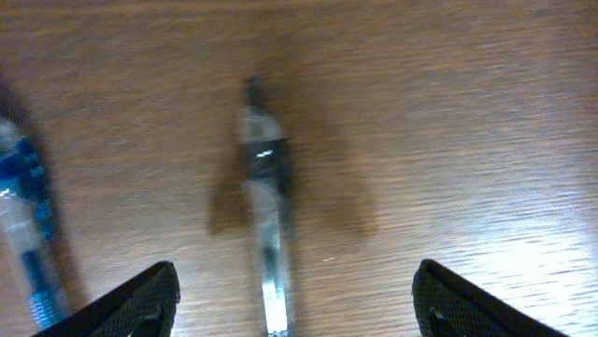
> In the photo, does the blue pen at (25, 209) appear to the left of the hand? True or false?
True.
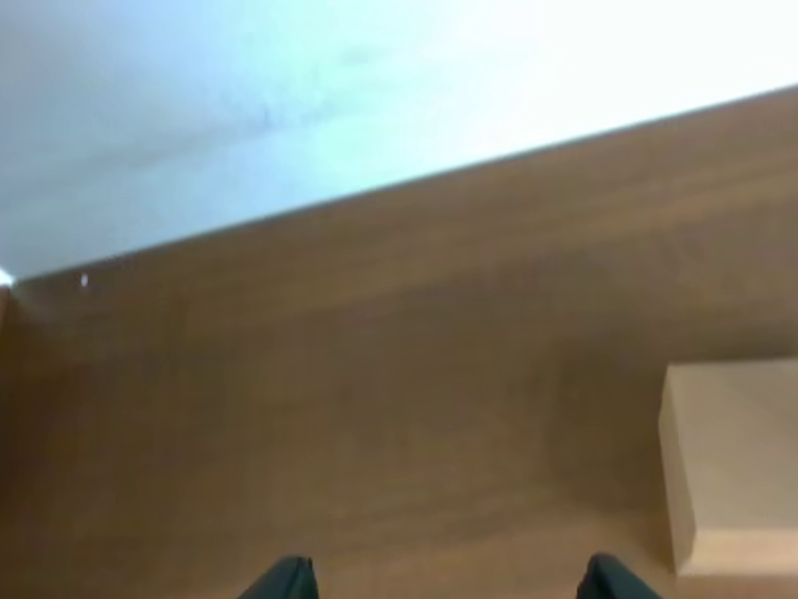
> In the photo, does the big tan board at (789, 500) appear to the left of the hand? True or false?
False.
